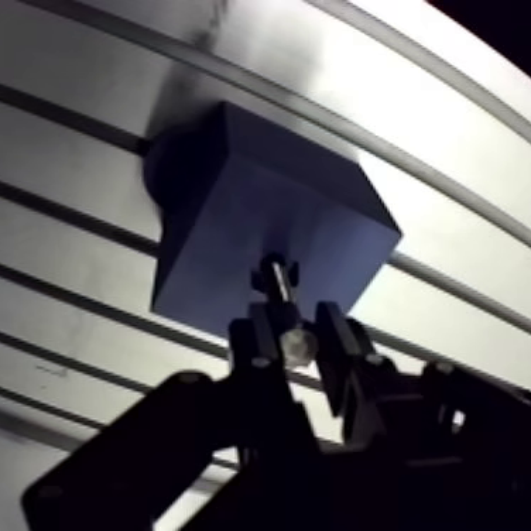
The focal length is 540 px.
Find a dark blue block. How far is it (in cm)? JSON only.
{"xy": [259, 194], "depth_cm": 18.7}
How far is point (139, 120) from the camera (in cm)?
24.5
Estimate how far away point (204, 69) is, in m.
0.235
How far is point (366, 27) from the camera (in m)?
0.223
